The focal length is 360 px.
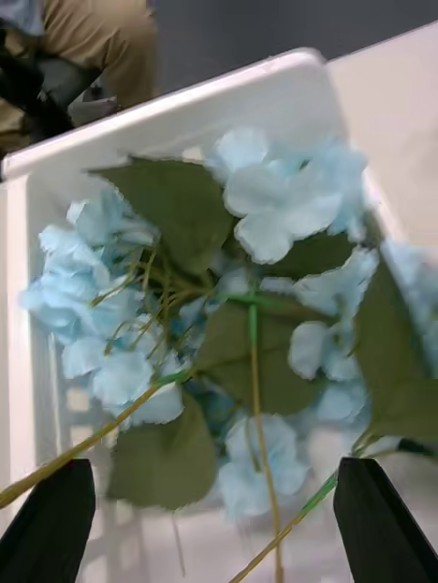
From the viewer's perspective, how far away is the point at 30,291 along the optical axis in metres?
0.229

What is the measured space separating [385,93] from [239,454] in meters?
0.383

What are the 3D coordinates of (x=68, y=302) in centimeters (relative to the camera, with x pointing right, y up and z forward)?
(-9.5, -0.7, 23.0)

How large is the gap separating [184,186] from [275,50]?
63.51 inches

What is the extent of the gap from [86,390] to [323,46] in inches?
67.40

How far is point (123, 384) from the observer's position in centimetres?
23.0

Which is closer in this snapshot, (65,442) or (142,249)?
(65,442)

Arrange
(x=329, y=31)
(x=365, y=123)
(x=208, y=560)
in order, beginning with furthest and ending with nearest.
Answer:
(x=329, y=31)
(x=365, y=123)
(x=208, y=560)

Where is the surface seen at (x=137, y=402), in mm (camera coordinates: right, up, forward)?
(-49, -68, 219)

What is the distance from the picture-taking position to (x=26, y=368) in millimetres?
212

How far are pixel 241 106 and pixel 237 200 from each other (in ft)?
0.297

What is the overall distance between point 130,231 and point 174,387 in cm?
11.4

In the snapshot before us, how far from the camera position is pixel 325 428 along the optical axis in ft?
0.875

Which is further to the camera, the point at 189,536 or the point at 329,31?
the point at 329,31

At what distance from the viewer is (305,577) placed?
0.236 meters

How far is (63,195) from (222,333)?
0.172 meters

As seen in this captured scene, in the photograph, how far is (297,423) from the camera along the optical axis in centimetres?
27.1

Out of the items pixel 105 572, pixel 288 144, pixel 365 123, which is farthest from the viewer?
pixel 365 123

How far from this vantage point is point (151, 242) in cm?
26.0

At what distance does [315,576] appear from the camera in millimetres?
235

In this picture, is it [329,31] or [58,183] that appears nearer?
[58,183]

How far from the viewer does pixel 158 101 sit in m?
0.258

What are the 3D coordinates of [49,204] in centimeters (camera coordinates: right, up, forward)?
(-13.4, 7.0, 28.6)
